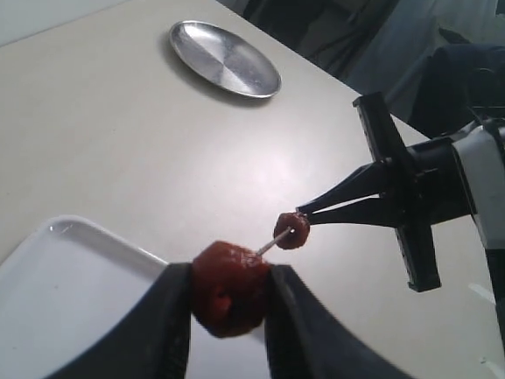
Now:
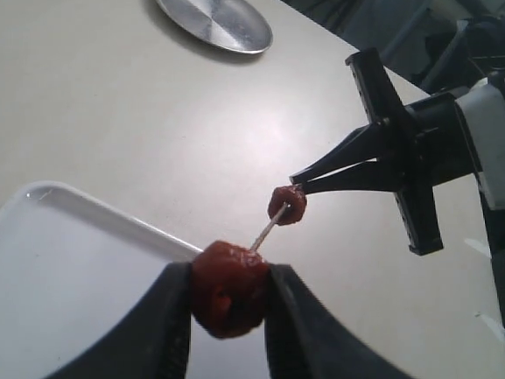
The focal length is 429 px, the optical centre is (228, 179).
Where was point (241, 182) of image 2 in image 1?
[250, 221]
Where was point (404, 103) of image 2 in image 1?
[406, 145]
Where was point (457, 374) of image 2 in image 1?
out of view
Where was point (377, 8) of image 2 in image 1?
[380, 55]
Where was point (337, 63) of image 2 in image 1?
[342, 108]
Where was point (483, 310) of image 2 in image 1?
[488, 356]
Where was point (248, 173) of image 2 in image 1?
[256, 212]
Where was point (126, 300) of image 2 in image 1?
hidden
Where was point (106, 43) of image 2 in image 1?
[125, 86]
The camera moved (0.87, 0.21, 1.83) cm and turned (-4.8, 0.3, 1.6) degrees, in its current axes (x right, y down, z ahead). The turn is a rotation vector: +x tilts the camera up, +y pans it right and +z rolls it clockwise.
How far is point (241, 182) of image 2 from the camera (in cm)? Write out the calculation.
In image 1: (250, 221)
Lens distortion: small
Without the rotation = (250, 221) rotated by (4.8, -0.3, -1.6) degrees = (248, 184)
Shift in x = 248 - 241 = 7 px, too small to triangulate
Depth by eye: about 46.5 cm
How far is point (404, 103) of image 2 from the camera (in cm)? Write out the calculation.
In image 1: (406, 145)
Lens distortion: small
Without the rotation = (406, 145) rotated by (4.8, -0.3, -1.6) degrees = (404, 104)
Shift in y = 104 - 103 = 1 px, too small to triangulate
Depth by eye: about 77.9 cm
